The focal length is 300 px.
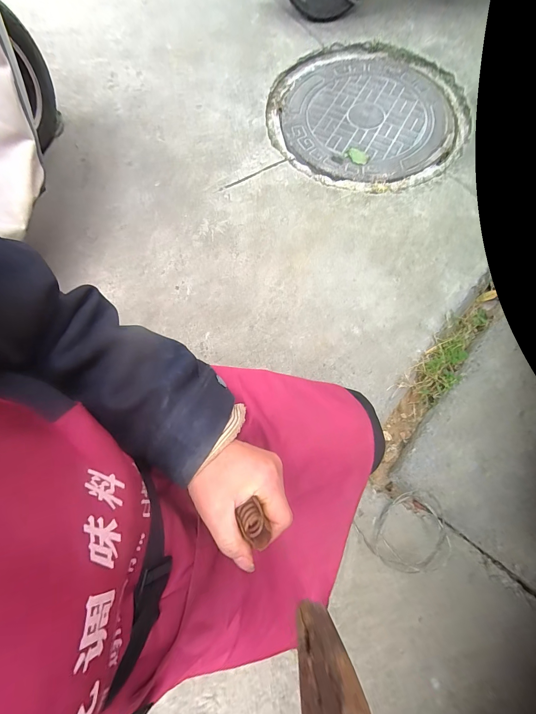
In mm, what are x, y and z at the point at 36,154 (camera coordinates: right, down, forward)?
(-490, -428, 628)

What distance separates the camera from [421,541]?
0.673 metres

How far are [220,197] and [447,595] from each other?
1203mm

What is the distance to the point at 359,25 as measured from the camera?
4.015ft

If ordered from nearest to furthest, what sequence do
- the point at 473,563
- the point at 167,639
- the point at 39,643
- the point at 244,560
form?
the point at 39,643 < the point at 244,560 < the point at 167,639 < the point at 473,563

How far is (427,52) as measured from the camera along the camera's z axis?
117.9 centimetres

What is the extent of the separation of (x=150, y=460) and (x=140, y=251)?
2.670 feet

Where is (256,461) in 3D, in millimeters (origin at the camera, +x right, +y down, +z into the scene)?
(-10, 96, 274)

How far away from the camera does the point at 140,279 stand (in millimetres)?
883

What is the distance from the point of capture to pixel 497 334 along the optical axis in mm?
792

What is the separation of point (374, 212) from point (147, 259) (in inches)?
28.25

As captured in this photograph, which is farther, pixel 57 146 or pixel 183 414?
pixel 57 146

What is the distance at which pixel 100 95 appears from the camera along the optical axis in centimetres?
102.1

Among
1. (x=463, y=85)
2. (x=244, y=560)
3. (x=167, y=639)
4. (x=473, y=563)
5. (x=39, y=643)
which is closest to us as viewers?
(x=39, y=643)

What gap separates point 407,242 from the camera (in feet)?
2.937

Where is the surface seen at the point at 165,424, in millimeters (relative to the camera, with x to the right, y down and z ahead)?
(-92, 60, 266)

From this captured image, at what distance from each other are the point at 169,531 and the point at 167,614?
72 millimetres

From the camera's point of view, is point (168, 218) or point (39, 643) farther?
point (168, 218)

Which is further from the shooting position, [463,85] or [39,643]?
[463,85]

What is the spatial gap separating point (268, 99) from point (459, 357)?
43.78 inches

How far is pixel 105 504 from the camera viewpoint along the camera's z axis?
0.178 meters

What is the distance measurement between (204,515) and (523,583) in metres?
0.797

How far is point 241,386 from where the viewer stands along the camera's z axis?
42.5cm
